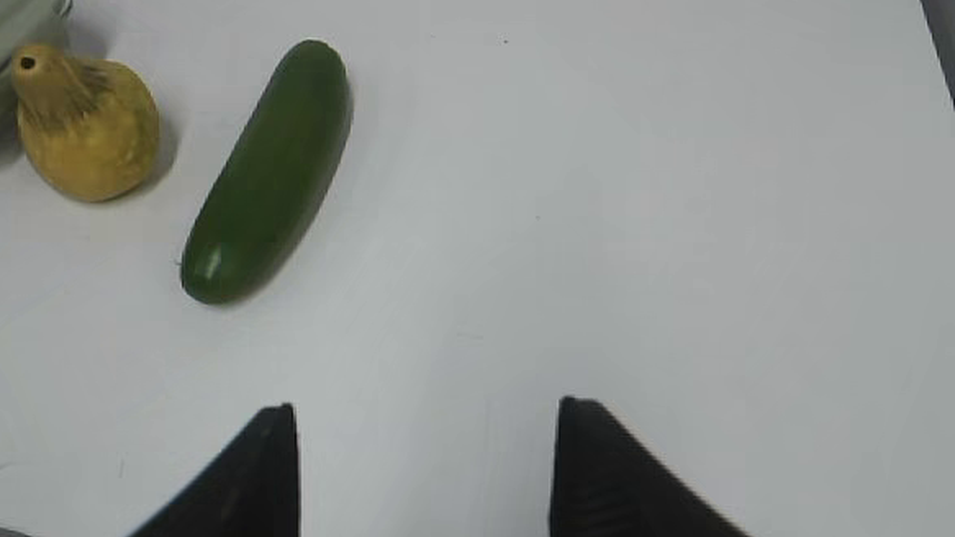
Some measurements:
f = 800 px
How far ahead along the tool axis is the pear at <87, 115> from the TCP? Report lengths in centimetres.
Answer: 29.2
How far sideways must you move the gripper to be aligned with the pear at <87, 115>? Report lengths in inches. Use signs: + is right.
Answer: -6.2
